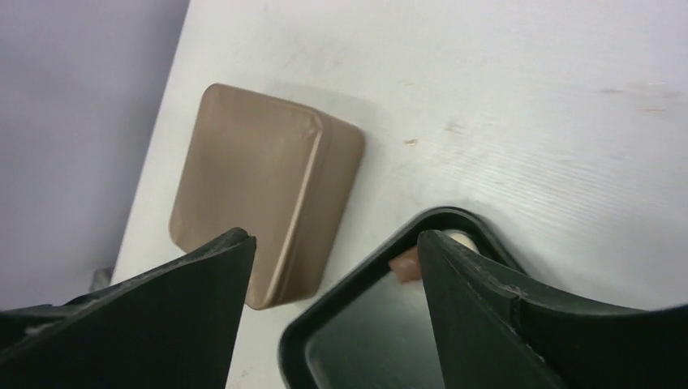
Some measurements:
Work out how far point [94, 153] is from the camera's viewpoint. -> Around 574 mm.
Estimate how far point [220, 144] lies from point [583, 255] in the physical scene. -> Around 321 mm, point to point.
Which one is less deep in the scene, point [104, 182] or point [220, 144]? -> Point [220, 144] sits closer.
